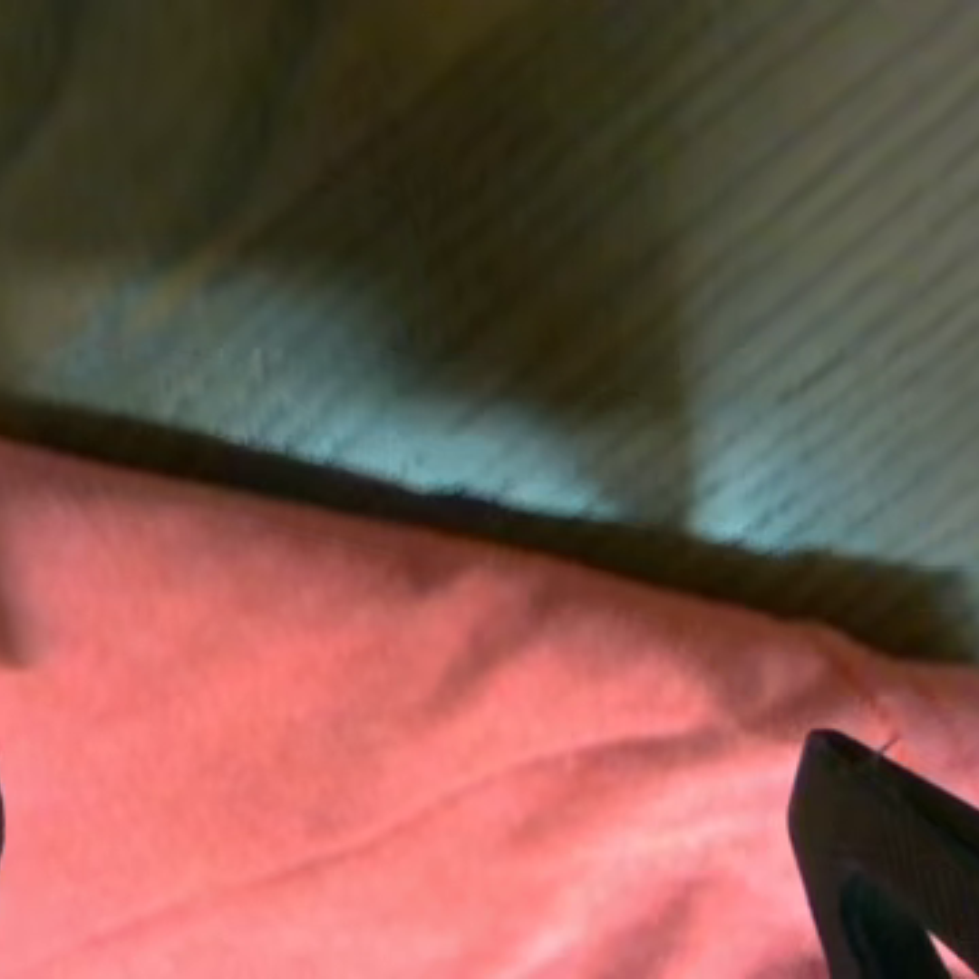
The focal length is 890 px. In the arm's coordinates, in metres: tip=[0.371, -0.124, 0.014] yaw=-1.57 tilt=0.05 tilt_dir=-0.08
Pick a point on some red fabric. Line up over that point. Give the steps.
Red fabric: at (401, 751)
Where the gripper would land: (388, 702)
Error right in the picture ≈ 0.002 m
Error up in the picture ≈ -0.009 m
Picture right, in the arm's axes = (cos(yaw), sin(yaw)) = (cos(-1.57), sin(-1.57)) = (0.001, -1.000)
Picture up, in the arm's axes = (-sin(yaw), cos(yaw)) = (1.000, 0.001)
Move = error right · picture right + error up · picture up = 0.002 · (0.001, -1.000) + (-0.009) · (1.000, 0.001) = (-0.009, -0.002) m
New position = tip + move = (0.371, -0.124) + (-0.009, -0.002) = (0.362, -0.126) m
Length of the move = √((-0.009)² + (-0.002)²) = 0.009 m
Already lined up (within 0.02 m)? 0.009 < 0.02, so yes
